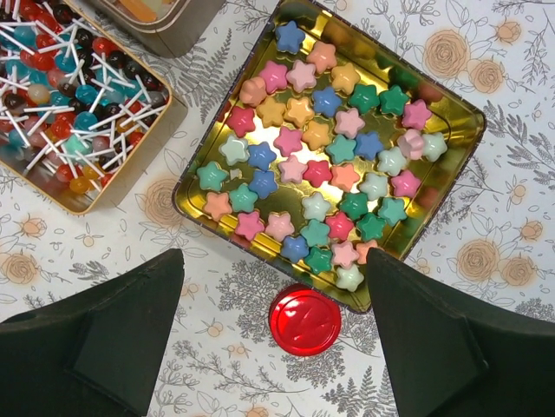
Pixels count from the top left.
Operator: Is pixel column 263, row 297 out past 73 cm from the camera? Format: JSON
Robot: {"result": false}
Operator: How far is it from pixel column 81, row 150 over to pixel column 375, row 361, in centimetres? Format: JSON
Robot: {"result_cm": 31.2}
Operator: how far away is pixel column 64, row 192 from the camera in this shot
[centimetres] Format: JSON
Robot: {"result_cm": 25.8}
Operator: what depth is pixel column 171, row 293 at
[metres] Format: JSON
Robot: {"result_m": 0.136}
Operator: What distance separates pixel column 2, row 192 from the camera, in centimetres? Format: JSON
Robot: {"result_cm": 28.3}
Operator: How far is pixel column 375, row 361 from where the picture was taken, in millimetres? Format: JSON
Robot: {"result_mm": 315}
